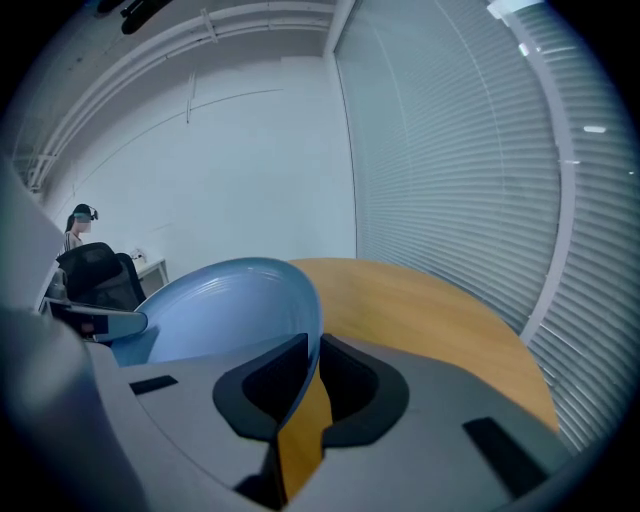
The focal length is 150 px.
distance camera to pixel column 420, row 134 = 0.376 m
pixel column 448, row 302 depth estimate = 0.268 m
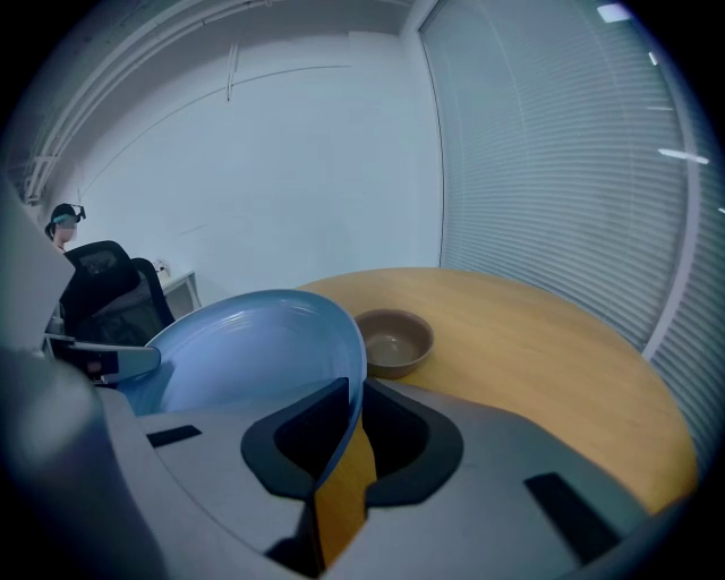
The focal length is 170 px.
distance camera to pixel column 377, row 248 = 1.050 m
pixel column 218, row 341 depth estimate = 0.167 m
